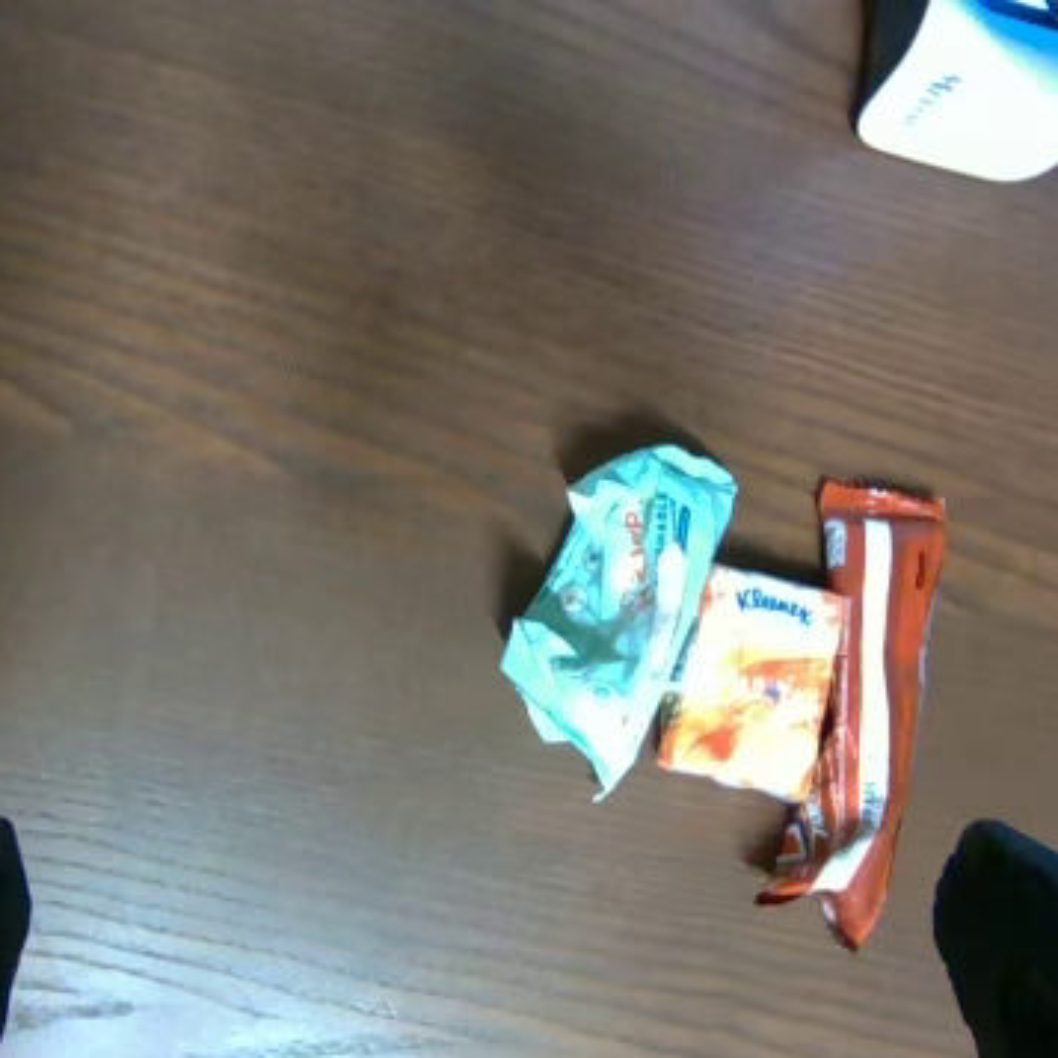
From one end to the other, the teal packet seen at x=597, y=638 is roughly 4.2 in.
The breadth of the teal packet seen at x=597, y=638 is about 1.9 in.
The real-world distance between the orange packet seen at x=887, y=543 and the teal packet seen at x=597, y=638 is approximately 4.8 in.
The teal packet seen at x=597, y=638 sits 12.4 in from the camera.
The orange packet seen at x=887, y=543 lies at roughly 13.9 in from the camera.
